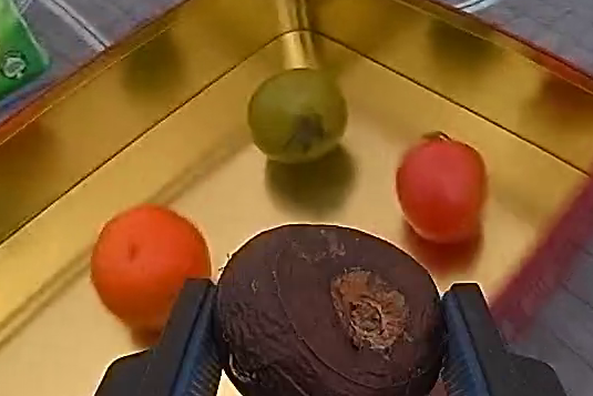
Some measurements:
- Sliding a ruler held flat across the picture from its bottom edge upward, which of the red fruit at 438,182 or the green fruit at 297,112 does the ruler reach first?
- the red fruit
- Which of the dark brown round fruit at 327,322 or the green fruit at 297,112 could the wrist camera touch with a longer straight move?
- the green fruit
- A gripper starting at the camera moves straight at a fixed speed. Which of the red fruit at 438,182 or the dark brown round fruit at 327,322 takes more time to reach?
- the red fruit
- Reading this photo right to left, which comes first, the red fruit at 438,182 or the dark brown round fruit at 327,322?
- the red fruit
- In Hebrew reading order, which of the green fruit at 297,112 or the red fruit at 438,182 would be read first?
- the red fruit
